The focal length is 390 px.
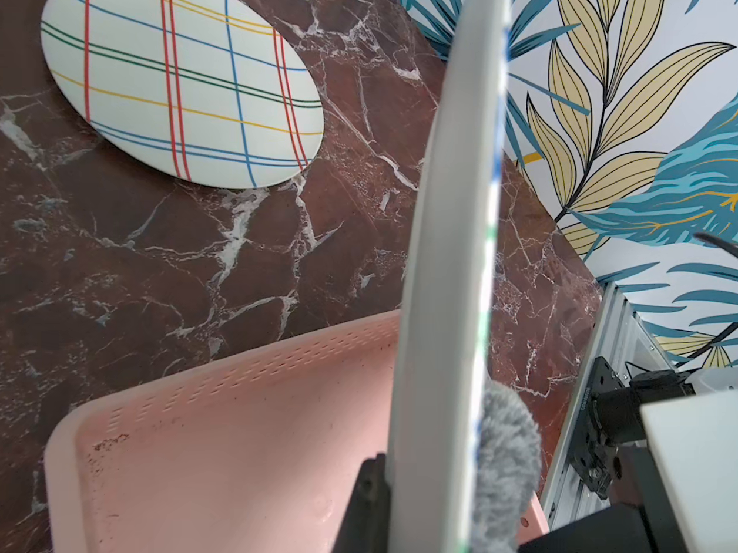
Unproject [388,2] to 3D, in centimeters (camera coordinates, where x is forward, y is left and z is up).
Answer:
(68.9, -3.6, 46.7)

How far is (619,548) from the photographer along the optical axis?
0.426 ft

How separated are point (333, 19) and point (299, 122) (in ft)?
0.767

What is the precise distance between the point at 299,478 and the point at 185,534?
0.264ft

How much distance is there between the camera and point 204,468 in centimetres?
29.1

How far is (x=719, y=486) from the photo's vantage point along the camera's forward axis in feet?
0.236

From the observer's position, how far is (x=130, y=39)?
1.231 feet

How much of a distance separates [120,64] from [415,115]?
1.262ft

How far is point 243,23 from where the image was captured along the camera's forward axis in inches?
18.07

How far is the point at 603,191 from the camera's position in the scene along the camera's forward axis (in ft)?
2.297

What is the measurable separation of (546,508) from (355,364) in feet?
0.917

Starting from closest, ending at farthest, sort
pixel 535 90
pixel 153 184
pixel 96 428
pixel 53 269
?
pixel 96 428, pixel 53 269, pixel 153 184, pixel 535 90

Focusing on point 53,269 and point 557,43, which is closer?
point 53,269

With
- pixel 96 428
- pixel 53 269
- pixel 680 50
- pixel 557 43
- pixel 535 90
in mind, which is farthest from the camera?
pixel 535 90

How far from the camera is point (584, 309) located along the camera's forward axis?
0.664 metres

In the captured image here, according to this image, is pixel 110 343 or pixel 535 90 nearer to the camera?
pixel 110 343

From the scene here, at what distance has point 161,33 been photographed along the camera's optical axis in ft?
1.302

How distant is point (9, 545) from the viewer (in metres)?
0.235

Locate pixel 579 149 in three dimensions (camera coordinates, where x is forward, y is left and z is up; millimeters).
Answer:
(692, -390, 220)

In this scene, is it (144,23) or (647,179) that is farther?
(647,179)

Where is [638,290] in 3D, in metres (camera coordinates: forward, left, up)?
(0.745, -0.532, -0.026)

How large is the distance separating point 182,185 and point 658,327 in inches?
33.80

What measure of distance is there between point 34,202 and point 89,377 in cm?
12.5
